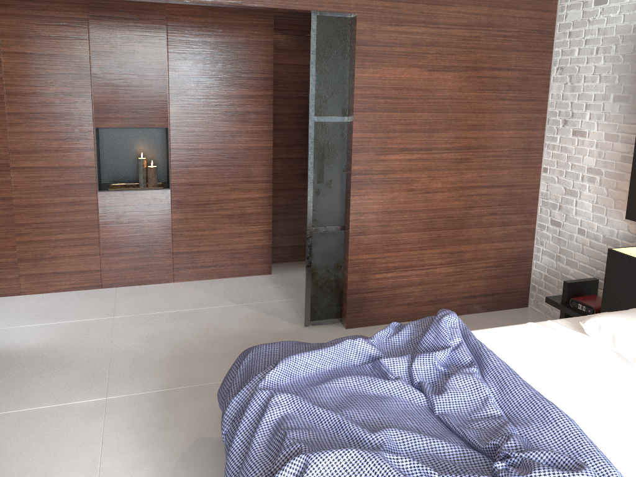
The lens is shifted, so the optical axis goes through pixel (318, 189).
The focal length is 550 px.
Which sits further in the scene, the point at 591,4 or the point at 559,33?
the point at 559,33

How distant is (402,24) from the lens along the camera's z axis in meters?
3.52

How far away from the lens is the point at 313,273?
12.3 ft

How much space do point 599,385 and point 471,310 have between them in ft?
5.90

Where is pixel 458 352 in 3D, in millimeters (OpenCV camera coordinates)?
(570, 660, 2222)

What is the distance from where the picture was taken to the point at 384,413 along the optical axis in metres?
1.91

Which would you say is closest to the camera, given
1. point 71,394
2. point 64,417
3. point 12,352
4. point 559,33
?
point 64,417

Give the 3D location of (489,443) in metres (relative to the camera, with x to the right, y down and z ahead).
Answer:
(0.53, 0.78, 1.69)

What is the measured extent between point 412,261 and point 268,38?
213 cm

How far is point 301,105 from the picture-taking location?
4.98 meters

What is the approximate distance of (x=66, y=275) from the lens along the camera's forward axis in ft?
14.2

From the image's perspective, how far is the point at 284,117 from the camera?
4956 mm

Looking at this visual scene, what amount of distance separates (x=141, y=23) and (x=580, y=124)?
3251 mm

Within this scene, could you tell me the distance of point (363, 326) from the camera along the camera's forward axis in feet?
12.6

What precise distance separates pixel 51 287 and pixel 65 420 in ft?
6.13

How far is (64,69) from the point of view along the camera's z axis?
4.07 meters

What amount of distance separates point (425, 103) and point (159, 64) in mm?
2078

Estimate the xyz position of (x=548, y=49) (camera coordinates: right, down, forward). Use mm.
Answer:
(1634, -991, 3896)

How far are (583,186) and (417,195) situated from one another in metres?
1.11

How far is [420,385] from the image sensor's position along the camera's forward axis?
2.10 meters

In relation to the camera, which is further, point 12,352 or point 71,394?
point 12,352

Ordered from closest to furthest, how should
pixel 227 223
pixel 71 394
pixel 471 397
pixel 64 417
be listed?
pixel 471 397 < pixel 64 417 < pixel 71 394 < pixel 227 223

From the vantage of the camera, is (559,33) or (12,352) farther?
(559,33)
